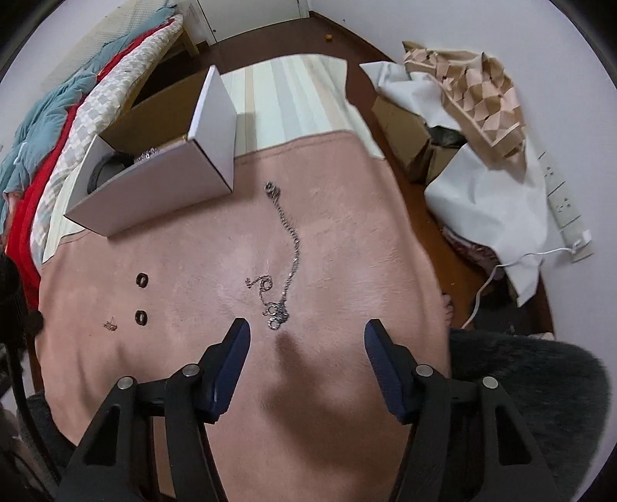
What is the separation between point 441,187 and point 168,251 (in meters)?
0.592

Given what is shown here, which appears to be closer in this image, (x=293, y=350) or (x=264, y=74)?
(x=293, y=350)

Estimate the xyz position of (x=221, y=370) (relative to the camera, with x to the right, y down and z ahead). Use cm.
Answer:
(-3.1, 4.0, 7.7)

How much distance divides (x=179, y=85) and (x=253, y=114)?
0.092 meters

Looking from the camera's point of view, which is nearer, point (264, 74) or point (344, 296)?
point (344, 296)

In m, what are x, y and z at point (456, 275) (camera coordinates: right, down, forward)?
(0.402, 0.035, 0.550)

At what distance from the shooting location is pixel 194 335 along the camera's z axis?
0.162 m

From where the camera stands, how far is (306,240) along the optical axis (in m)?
0.170

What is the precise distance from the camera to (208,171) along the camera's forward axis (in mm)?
160

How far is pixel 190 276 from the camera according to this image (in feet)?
0.578

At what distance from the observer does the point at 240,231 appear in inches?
7.09

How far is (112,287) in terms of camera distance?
187 millimetres

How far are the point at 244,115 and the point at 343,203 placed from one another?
16.3cm

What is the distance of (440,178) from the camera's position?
513 millimetres

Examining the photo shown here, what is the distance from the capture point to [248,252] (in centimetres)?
17.4

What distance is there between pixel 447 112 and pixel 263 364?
71.9 cm

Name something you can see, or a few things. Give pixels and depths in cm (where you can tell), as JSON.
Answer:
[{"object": "small earring", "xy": [111, 324], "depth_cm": 17.6}, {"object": "power strip", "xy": [563, 201]}, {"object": "patterned bag", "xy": [478, 93]}, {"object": "silver necklace", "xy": [296, 247]}, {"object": "white cardboard box", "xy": [154, 201], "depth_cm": 17.5}]

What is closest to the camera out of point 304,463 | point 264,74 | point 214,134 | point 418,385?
point 418,385
